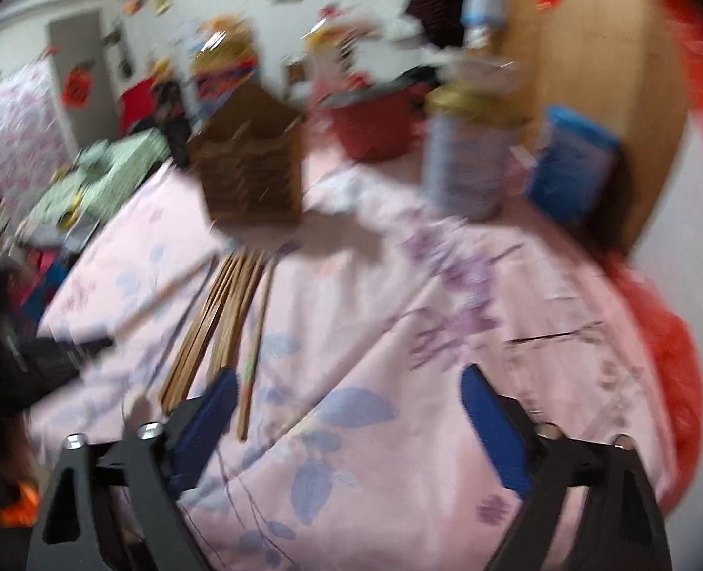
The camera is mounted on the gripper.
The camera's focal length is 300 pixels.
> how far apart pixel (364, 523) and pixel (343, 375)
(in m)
0.130 meters
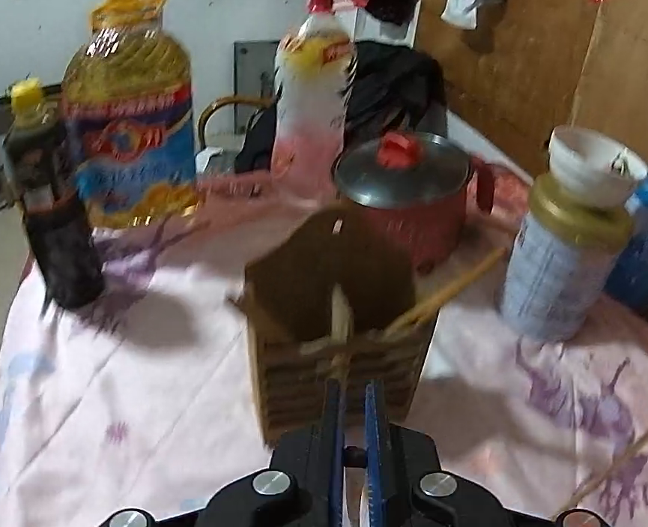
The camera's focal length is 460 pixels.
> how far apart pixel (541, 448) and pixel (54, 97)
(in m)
2.408 meters
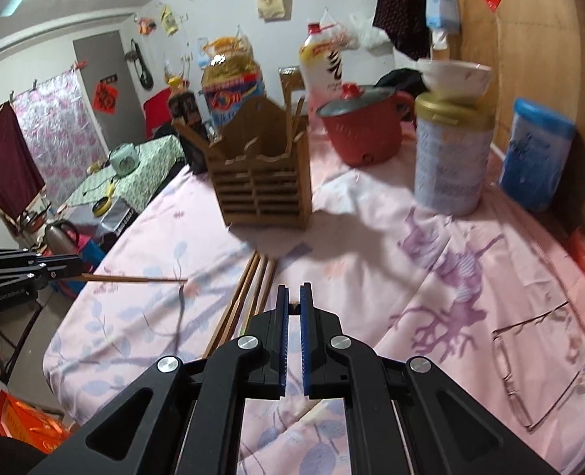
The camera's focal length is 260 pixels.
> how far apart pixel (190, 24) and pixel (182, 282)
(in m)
2.973 meters
